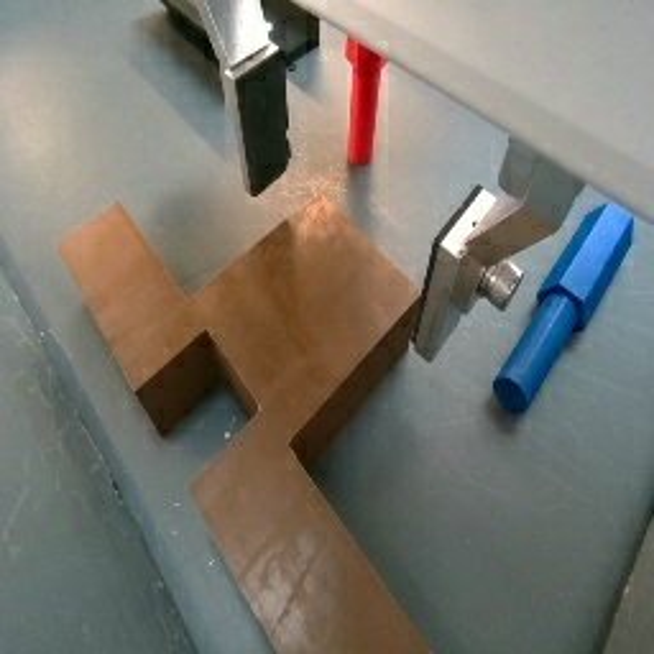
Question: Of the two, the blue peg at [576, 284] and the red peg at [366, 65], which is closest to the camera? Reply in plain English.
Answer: Weighing the blue peg at [576, 284] against the red peg at [366, 65] for camera distance, the nearer is the blue peg.

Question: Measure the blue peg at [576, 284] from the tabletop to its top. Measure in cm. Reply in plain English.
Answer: The blue peg at [576, 284] rises 2.0 centimeters from the tabletop.

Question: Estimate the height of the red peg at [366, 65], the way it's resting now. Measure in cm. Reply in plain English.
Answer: As it sits, the red peg at [366, 65] is 5.1 centimeters tall.

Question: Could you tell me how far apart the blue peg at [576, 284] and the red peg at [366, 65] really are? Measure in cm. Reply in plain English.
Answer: The distance separating the blue peg at [576, 284] and the red peg at [366, 65] is roughly 12.5 centimeters.

